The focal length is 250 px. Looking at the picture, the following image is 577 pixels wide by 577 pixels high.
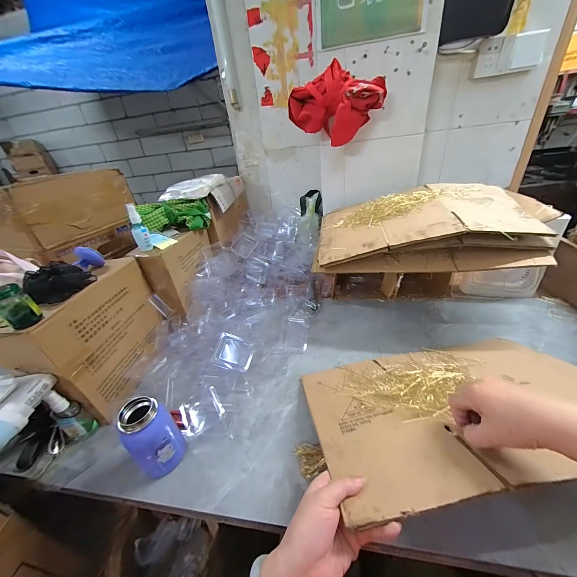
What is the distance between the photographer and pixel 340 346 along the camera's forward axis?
26.31 inches

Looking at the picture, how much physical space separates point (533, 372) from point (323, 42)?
101.9 centimetres

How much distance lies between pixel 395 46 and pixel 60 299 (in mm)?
1087

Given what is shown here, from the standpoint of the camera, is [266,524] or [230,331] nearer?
[266,524]

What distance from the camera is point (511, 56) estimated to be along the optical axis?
30.40 inches

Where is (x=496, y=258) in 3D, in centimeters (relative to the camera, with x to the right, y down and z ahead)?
(48.2, -6.8, 56.9)

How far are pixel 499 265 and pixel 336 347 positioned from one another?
0.42m

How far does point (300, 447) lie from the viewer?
439 mm

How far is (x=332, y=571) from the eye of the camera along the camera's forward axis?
0.24 metres

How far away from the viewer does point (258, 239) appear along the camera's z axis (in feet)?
2.87

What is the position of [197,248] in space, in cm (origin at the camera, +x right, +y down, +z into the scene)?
(-30.7, -13.3, 82.9)

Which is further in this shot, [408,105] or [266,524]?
[408,105]

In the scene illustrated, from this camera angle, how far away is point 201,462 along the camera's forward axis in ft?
1.50

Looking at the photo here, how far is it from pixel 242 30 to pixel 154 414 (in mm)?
1199

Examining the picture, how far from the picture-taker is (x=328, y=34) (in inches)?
29.04

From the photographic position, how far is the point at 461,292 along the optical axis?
86.8cm

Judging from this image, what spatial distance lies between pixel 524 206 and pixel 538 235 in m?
0.19

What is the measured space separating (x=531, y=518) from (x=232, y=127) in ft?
4.37

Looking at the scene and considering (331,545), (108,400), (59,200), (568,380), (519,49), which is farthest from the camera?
(519,49)

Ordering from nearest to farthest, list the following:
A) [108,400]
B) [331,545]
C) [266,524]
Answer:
[331,545] < [266,524] < [108,400]

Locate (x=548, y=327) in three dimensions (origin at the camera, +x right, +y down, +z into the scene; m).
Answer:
(0.695, 0.104, 0.658)

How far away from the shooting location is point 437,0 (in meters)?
0.67

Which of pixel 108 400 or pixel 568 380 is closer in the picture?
pixel 568 380
